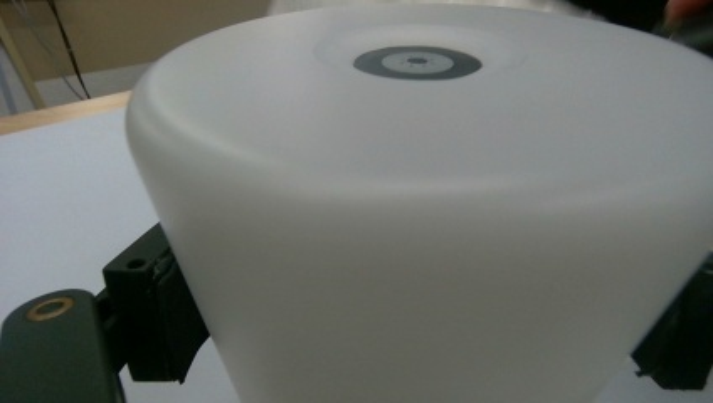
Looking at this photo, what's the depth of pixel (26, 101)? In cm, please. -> It's 131.0 cm away.
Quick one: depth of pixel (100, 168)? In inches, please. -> 10.7 in or so.
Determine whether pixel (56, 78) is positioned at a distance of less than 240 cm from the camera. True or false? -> True.
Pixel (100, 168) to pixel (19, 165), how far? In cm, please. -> The distance is about 5.8 cm.
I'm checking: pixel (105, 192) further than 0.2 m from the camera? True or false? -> True.
